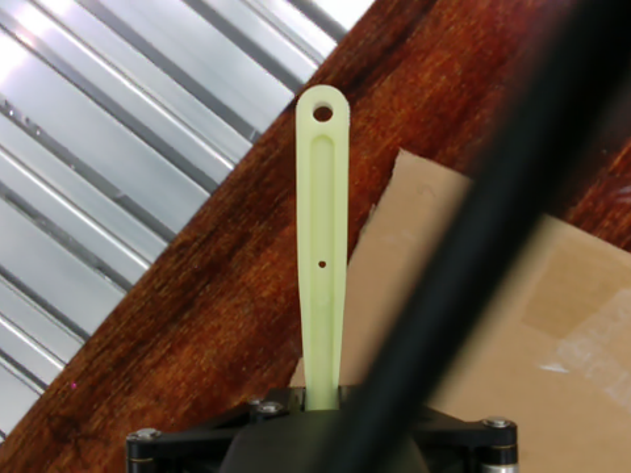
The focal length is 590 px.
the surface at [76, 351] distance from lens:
14.1 in
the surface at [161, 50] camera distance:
14.0 in
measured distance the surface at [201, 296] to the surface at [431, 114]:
7.0 in
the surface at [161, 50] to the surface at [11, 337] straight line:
7.6 in
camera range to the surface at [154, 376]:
14.1 in
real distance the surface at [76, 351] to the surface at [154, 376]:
1.9 in
